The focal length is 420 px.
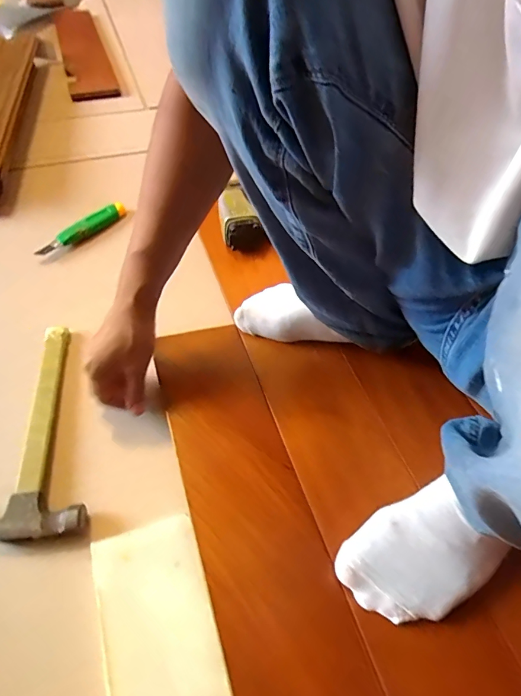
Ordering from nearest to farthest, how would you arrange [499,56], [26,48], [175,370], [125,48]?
[499,56] → [175,370] → [26,48] → [125,48]

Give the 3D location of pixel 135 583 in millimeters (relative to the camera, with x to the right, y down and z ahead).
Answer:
(-118, 222, 395)

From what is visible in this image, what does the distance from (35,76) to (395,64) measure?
3.342 feet

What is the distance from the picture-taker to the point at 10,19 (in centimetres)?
102.9

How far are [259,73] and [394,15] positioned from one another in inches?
2.68

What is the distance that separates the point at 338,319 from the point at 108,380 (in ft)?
0.875

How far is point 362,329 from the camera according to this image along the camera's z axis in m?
0.499

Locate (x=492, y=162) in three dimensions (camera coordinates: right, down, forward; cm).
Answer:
(12.2, -9.7, 21.9)

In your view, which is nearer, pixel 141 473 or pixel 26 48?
pixel 141 473

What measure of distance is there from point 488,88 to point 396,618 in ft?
1.335

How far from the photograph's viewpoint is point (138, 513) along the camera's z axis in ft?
1.509

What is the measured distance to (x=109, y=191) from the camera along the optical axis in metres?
0.989

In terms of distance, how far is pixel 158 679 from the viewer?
0.354 meters

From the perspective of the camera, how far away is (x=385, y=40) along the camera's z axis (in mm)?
203

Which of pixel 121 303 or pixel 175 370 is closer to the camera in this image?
pixel 121 303

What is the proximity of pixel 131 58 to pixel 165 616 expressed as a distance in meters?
1.266

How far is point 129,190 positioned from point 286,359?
2.422 feet

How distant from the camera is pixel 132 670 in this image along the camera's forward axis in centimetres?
35.4

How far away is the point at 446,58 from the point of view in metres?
0.195

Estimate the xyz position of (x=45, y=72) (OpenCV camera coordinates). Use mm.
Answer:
(-502, -641, 975)

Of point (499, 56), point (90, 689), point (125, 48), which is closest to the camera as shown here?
point (499, 56)

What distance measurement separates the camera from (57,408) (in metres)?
0.506
